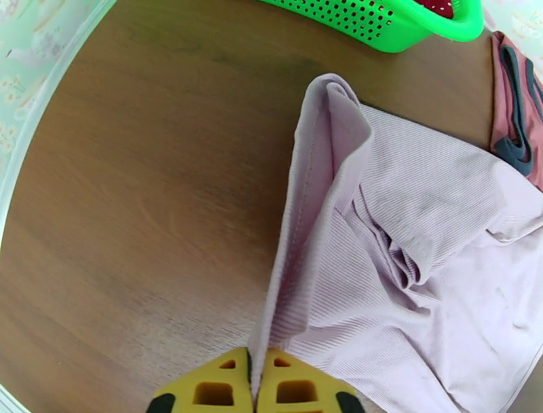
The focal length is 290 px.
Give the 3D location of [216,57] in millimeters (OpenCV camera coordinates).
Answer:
(-35, -127, 204)

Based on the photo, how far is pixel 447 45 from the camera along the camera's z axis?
217mm

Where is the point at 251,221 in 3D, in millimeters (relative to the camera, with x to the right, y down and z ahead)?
(-5, 5, 201)

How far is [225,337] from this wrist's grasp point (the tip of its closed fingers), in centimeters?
11.8

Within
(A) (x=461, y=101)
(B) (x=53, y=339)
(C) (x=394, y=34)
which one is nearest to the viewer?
(C) (x=394, y=34)

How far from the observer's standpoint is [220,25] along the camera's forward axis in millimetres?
205

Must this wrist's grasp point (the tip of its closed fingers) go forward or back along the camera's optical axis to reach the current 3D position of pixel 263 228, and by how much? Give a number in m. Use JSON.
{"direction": "forward", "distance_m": 0.111}

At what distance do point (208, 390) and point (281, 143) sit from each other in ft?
0.563

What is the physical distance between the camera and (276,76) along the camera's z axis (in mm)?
206

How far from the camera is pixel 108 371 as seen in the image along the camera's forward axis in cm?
19.0

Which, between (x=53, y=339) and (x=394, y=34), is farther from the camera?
(x=53, y=339)

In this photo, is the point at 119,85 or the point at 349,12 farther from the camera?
the point at 119,85

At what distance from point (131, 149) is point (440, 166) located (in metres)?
0.252

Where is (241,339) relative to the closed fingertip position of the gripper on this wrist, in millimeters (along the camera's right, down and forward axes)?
(-16, 43, 107)

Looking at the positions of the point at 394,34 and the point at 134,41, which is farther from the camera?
the point at 134,41

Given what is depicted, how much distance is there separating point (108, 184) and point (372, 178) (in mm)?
198

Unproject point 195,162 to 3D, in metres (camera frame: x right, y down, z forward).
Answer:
(-0.046, -0.038, 0.201)

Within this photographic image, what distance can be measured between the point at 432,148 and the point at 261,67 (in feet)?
0.518

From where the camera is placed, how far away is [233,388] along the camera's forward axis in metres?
0.065

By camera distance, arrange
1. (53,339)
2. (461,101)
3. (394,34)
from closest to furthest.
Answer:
1. (394,34)
2. (53,339)
3. (461,101)

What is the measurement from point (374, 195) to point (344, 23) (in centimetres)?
14.6

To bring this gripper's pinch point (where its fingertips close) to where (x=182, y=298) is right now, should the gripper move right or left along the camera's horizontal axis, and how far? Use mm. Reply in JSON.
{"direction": "left", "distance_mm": 58}

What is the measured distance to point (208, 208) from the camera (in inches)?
7.86

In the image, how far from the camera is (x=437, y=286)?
20.2 cm

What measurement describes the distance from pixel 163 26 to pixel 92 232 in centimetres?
18.9

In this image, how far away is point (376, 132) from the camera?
0.202 m

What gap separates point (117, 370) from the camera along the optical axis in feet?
0.626
